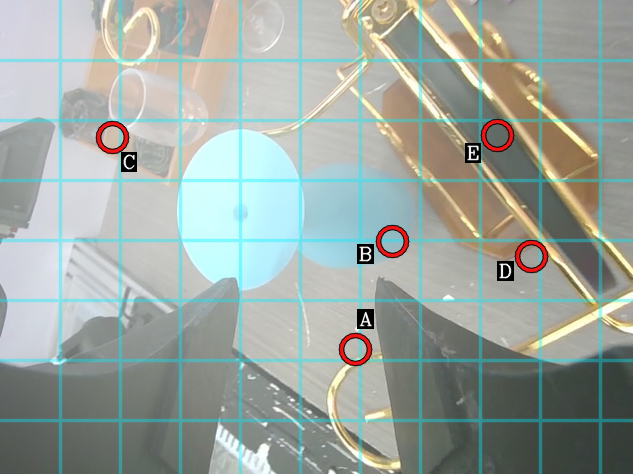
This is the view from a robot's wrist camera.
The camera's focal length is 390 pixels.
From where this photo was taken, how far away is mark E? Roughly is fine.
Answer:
124mm
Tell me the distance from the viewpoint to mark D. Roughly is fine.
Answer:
356mm
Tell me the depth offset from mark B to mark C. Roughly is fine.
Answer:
325mm
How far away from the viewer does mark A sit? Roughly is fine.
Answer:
445mm
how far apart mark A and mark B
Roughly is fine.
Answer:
200mm
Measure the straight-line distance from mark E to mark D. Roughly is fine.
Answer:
277mm
